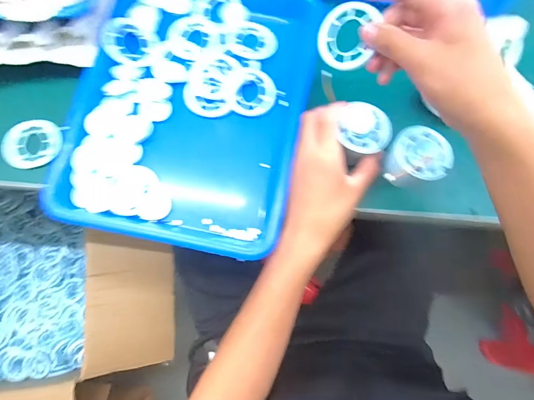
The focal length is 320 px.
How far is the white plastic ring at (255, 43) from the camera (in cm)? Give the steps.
Edge pixels: (225, 41), (277, 41)
Actual size ≈ 6.5 cm
Size in the image = 277 - 225 = 52 px
Depth = focal length · actual size / size in the image = 320 · 6.5 / 52 = 40.0 cm
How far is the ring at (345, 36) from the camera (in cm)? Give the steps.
Edge pixels: (349, 1), (349, 71)
Actual size ≈ 6.6 cm
Size in the image = 71 - 1 = 70 px
Depth = focal length · actual size / size in the image = 320 · 6.6 / 70 = 30.2 cm
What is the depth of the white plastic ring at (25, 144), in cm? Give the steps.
Edge pixels: (0, 144), (61, 144)
Actual size ≈ 7.3 cm
Size in the image = 61 - 0 = 61 px
Depth = focal length · actual size / size in the image = 320 · 7.3 / 61 = 38.3 cm
